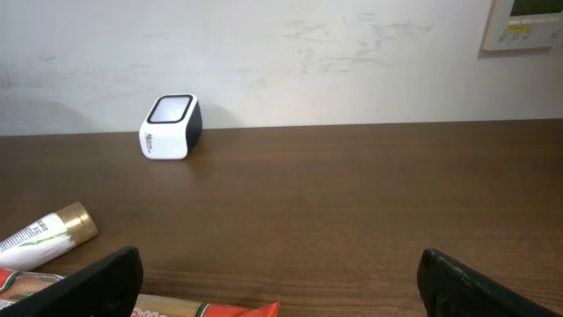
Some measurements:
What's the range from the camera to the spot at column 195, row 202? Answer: 41.4 centimeters
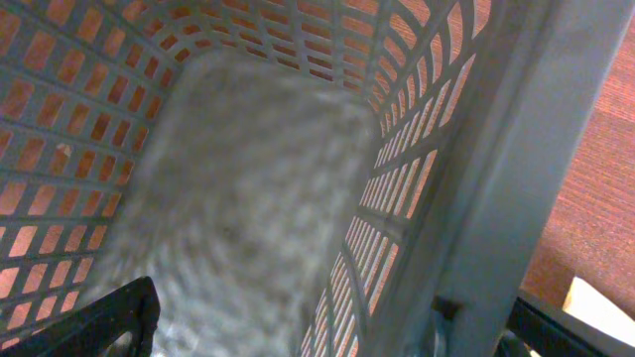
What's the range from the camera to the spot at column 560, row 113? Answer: 6.9 centimeters
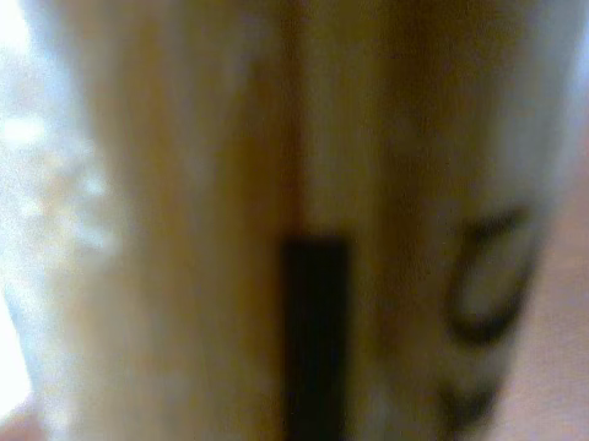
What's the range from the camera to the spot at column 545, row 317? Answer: 33.1 centimeters
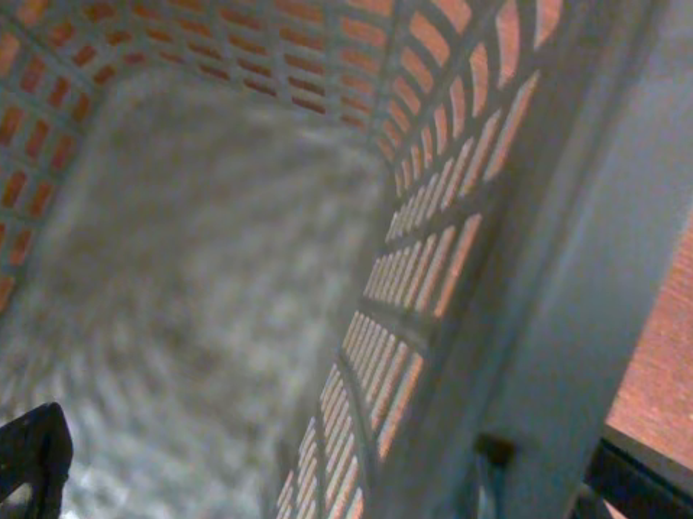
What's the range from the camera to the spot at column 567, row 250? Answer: 7.2 centimeters
